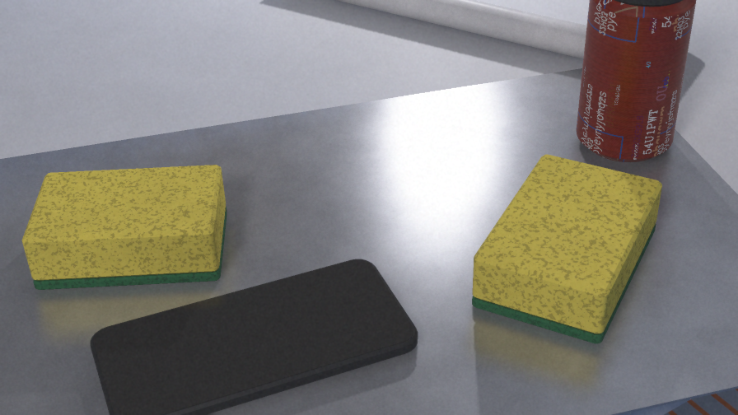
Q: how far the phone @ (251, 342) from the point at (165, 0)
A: 0.451 m.
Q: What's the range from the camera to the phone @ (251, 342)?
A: 0.539 m.
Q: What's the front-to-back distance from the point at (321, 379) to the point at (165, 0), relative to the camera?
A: 0.374 m.
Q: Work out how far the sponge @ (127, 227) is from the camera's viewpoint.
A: 0.576 m.
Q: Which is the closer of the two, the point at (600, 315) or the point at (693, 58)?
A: The point at (600, 315).
